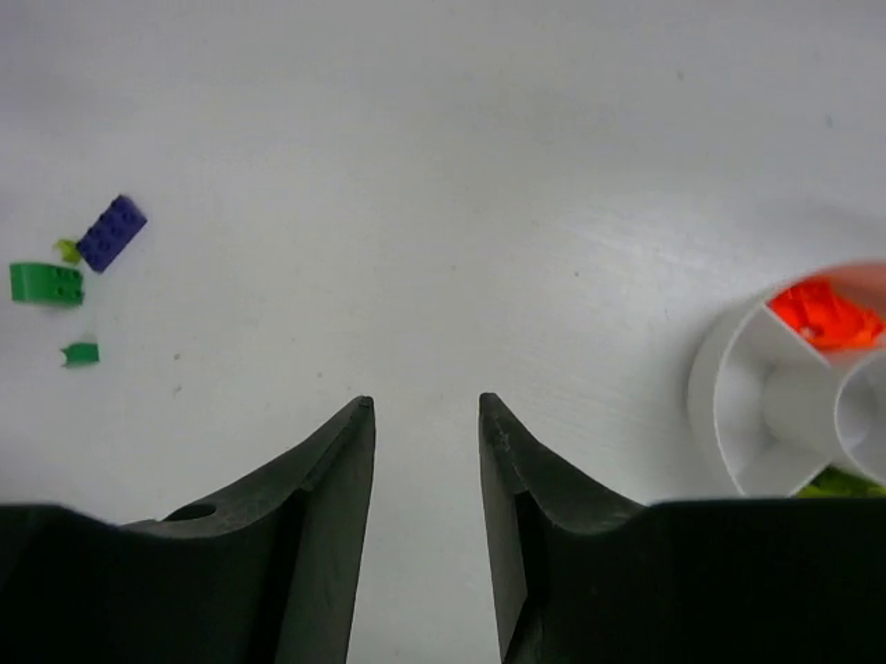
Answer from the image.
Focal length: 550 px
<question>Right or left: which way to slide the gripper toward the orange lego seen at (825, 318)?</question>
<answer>Right, I think.</answer>
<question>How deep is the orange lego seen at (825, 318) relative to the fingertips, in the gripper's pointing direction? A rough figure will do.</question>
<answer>Approximately 12 centimetres.</answer>
